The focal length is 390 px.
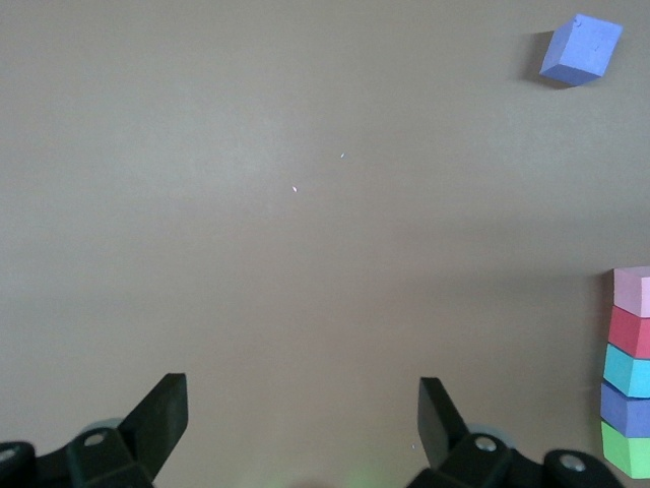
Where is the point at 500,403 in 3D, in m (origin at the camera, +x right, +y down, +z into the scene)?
(0.286, 0.257, 0.650)

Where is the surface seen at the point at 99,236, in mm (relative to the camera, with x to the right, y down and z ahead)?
(-378, -20, 645)

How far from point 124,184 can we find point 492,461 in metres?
0.663

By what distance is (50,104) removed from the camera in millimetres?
613

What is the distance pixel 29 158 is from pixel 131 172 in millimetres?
170

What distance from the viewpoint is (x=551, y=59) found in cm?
53.1

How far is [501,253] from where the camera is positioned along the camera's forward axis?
60.9cm

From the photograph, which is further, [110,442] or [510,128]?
[510,128]

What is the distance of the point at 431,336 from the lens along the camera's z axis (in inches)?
25.14

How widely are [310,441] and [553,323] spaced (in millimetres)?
451

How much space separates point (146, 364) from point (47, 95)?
0.464 meters

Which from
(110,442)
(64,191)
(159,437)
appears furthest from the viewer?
(64,191)

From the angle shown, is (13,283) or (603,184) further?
(13,283)

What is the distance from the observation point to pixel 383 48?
56.9 centimetres

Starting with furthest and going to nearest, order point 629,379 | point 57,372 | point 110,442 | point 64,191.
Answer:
point 57,372, point 64,191, point 629,379, point 110,442

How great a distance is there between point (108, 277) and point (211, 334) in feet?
0.652

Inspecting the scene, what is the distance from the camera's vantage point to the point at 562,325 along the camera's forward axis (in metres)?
0.622

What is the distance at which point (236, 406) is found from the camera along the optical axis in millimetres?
682

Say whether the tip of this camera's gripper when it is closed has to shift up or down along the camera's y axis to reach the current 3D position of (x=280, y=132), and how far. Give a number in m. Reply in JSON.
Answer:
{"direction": "up", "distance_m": 0.238}

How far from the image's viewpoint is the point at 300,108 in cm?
59.1

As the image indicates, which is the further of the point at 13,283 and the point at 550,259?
the point at 13,283

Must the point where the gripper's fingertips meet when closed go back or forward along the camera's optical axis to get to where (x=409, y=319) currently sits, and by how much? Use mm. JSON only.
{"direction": "forward", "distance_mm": 472}

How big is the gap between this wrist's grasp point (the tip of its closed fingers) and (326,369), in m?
0.515

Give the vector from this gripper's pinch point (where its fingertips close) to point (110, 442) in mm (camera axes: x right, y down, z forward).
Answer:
(-47, -11, -61)

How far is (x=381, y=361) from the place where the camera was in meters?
0.651

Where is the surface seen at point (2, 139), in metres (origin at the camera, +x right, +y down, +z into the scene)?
(-0.523, -0.174, 0.628)

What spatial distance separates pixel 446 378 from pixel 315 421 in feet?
0.770
